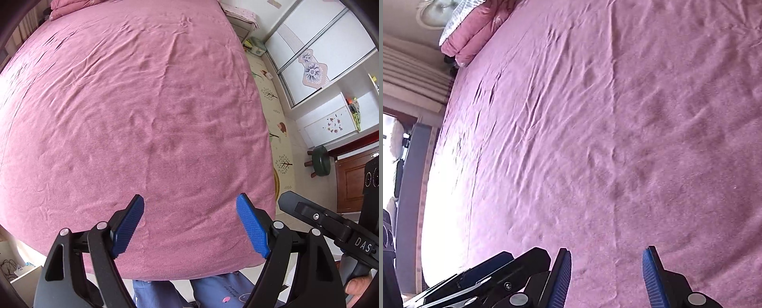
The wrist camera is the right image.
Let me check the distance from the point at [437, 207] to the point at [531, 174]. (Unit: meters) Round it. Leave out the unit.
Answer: 0.91
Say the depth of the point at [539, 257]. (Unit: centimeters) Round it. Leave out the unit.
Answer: 15
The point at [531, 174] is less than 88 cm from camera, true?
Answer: yep
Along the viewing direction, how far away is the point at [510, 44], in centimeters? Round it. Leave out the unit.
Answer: 109
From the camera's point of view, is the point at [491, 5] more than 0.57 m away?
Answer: yep
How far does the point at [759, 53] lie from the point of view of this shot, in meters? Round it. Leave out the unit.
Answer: 0.29
